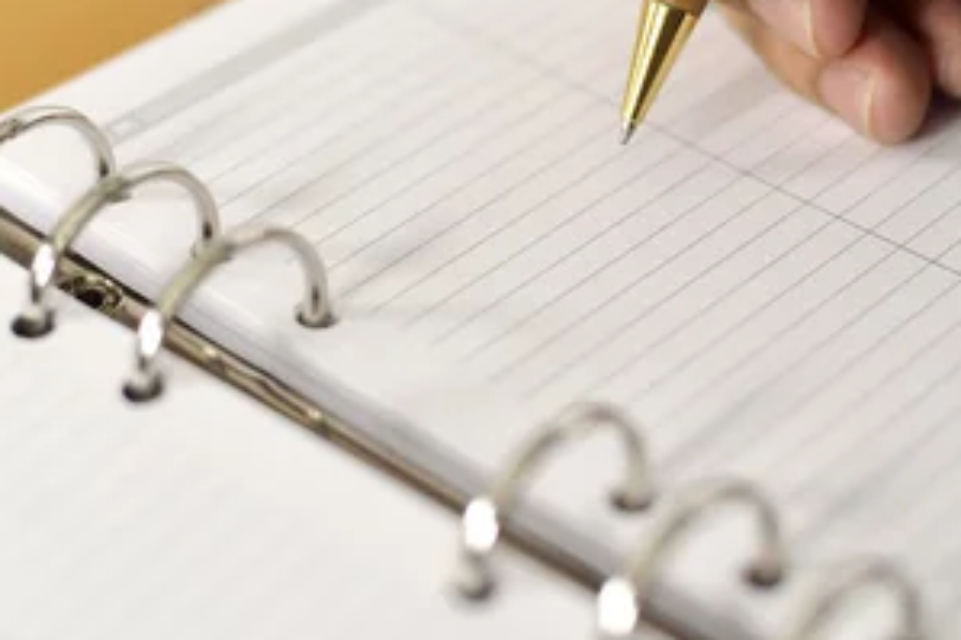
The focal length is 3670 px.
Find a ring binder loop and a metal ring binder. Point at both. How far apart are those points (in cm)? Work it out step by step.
Ring binder loop: at (805, 631), depth ≈ 34.6 cm
Metal ring binder: at (650, 551), depth ≈ 35.1 cm
Offset across the image ≈ 1.6 cm
Depth offset = 35.1 − 34.6 = 0.5 cm
Distance = √(offset across the image² + depth offset²) = √(1.6² + 0.5²) = 1.7 cm
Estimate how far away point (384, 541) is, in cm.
36.4
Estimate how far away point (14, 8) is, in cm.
47.3
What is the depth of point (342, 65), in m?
0.44
